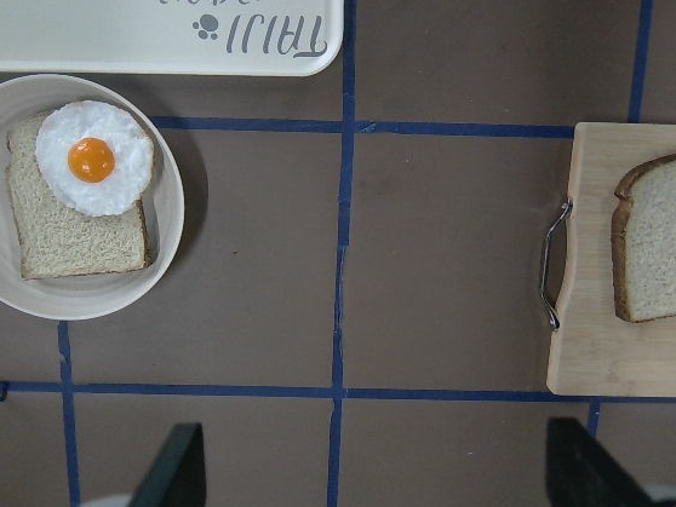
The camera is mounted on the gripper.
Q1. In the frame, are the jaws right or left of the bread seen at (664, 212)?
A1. Left

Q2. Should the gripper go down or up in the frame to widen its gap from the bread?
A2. Down

